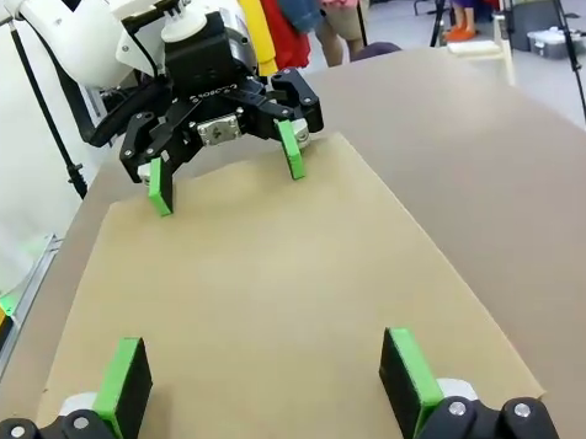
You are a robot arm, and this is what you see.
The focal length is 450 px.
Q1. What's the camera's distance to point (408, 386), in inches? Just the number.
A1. 4.3

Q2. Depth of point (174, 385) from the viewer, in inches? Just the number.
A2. 6.1

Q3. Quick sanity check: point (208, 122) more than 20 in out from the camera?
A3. no

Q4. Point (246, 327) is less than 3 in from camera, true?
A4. no

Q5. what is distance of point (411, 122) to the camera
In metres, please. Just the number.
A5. 0.500

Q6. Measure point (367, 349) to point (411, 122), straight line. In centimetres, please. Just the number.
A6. 40.4

